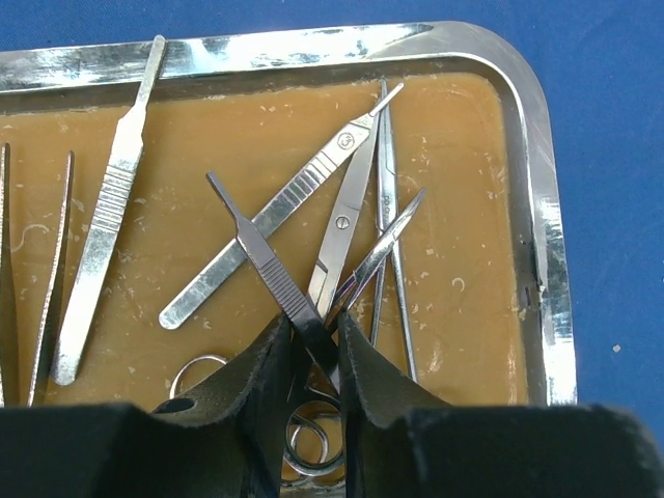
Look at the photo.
What distance separates the spot at 419,464 from the camera in millimeters?
Answer:
38 mm.
How far does the spot at 266,56 lie from the point of view of this shot in millimeters?
Answer:
139 mm.
Estimate how far the spot at 643,321 lies from the spot at 419,464 in the physical scene. Give it in millimeters.
Answer:
193 mm.
Looking at this photo, is the spot at 321,471 farther from the camera than the spot at 643,321? (Y/N)
Answer:
N.
depth of the spot at 375,208
Give it in millimeters.
Answer:
158 mm.
What's the camera depth reading for the spot at 598,43 in millimeters?
Answer:
166 mm.
Give the depth of the spot at 593,264 relative to the camera. Give it in millimeters.
Answer:
174 mm.
